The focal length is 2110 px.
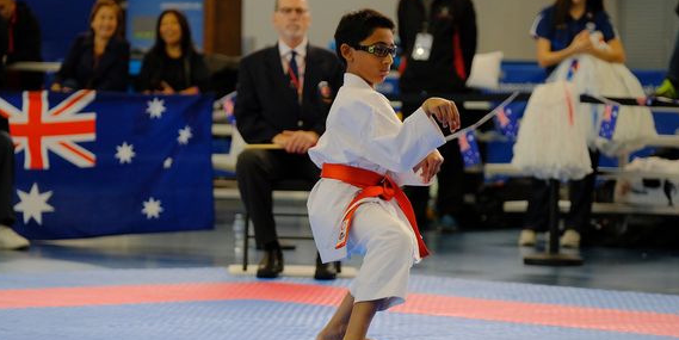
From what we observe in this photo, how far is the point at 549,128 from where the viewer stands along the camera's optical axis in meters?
11.5

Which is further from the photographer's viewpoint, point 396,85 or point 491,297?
point 396,85

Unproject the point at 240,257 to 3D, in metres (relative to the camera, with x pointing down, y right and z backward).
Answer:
(0.50, -0.57, -12.06)

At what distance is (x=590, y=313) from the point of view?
848 centimetres

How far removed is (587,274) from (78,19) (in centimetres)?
1208

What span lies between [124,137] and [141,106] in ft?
0.79

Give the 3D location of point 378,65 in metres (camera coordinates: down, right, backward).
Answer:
(-0.34, 0.13, -6.76)

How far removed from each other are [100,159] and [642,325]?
218 inches

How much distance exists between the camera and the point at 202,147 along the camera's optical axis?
13076mm

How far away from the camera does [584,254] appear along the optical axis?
12762 mm

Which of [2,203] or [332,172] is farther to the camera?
[2,203]

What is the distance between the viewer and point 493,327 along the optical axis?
7703 mm

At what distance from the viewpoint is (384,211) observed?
21.6 feet

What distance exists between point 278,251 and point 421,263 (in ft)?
4.75

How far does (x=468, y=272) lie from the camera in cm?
1101

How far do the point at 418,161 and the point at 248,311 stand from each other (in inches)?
80.8

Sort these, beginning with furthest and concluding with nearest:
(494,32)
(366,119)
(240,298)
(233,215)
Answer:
(494,32) > (233,215) > (240,298) > (366,119)

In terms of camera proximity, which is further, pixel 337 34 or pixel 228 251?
pixel 228 251

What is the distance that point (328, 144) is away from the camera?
6.75 meters

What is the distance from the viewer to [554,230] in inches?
457

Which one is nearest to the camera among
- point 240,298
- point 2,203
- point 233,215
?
point 240,298

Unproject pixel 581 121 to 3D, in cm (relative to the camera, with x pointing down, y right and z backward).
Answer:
(-27, 133, -1161)

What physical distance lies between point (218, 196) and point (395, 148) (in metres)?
9.88
